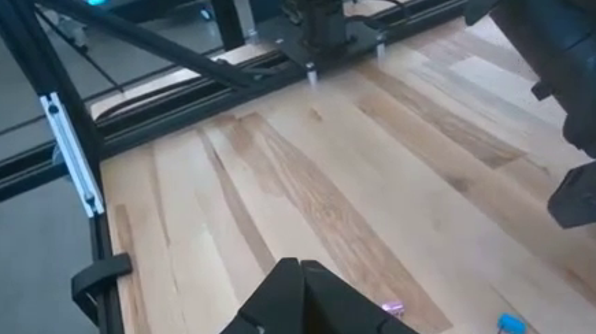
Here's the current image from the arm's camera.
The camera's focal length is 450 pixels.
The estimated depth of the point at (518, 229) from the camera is 37.5 cm.
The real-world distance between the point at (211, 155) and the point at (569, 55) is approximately 36.9 cm.
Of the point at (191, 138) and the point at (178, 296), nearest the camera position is the point at (178, 296).
